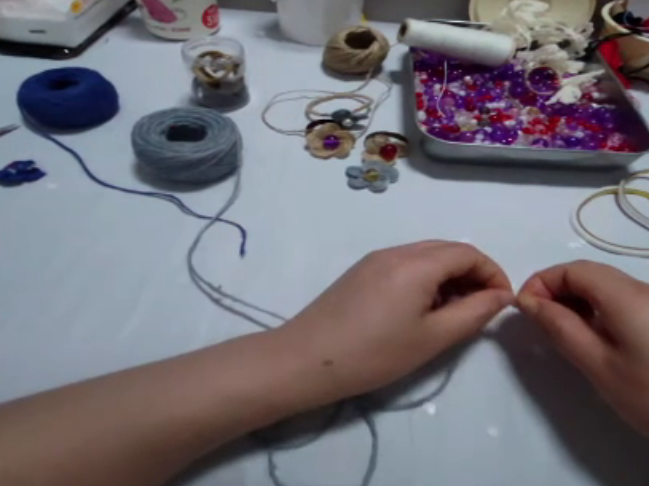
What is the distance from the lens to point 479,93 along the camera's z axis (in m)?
0.449

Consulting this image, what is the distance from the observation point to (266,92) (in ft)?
1.540

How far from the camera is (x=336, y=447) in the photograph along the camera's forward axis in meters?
0.288

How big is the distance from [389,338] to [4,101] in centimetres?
44.9

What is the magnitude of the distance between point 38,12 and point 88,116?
0.564 feet

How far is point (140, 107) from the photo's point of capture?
46.0 cm

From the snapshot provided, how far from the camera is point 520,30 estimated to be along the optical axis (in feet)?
1.494

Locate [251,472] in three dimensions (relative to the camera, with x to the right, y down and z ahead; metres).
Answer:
(-0.031, 0.135, 0.284)

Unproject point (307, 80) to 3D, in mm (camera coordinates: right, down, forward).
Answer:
(-19, -217, 483)

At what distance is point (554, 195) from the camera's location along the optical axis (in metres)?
0.388

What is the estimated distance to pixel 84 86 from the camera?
41.9cm

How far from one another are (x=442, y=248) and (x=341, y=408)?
0.393ft

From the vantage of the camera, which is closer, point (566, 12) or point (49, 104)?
point (49, 104)

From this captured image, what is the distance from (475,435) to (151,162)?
296 millimetres

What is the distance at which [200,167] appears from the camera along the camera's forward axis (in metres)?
0.371

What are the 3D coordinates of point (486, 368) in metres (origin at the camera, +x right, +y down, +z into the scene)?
(0.093, 0.090, 0.309)

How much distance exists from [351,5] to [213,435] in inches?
20.21

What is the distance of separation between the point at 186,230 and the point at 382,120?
20.9 centimetres

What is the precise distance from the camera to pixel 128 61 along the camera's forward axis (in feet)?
1.689
